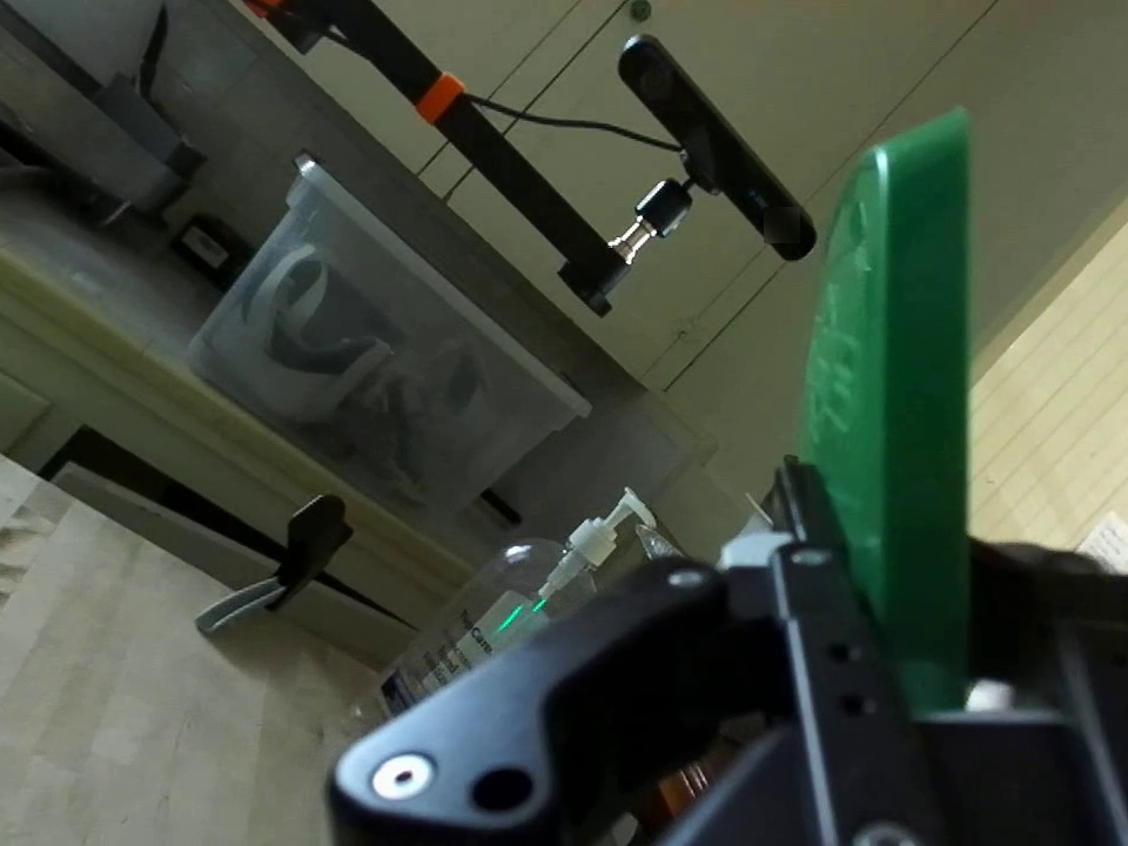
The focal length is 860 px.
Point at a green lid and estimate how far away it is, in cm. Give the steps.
Location: (888, 356)
Opposite edges: (884, 634), (886, 142)
Size in pixels = √((886 - 884)² + (634 - 142)²) = 492 px
Physical size ≈ 6.9 cm
Distance from the camera = focal length × physical size / size in pixels = 860 × 6.9 / 492 = 12.1 cm
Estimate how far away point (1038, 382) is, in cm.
212.5
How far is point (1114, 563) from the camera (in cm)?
245.7
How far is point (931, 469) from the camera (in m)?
0.121
